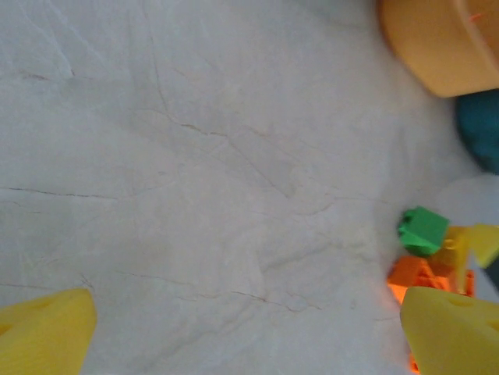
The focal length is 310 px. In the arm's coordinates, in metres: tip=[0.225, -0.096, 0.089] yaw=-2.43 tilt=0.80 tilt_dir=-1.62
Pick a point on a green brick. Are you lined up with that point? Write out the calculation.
Green brick: at (422, 228)
Spot straight below the gripper: (159, 270)
Error right in the picture ≈ 0.225 m
Error up in the picture ≈ 0.015 m
Picture right, in the arm's axes = (cos(yaw), sin(yaw)) = (cos(-2.43), sin(-2.43)) = (-0.757, -0.653)
Picture up, in the arm's axes = (-sin(yaw), cos(yaw)) = (0.653, -0.757)
Move = error right * picture right + error up * picture up = 0.225 * (-0.757, -0.653) + 0.015 * (0.653, -0.757) = (-0.161, -0.158) m
New position = tip + move = (0.225, -0.096) + (-0.161, -0.158) = (0.064, -0.254) m
Distance to move = sqrt((-0.161)^2 + (-0.158)^2) = 0.226 m
Lined up (within 0.02 m)? 0.226 >= 0.02, so no
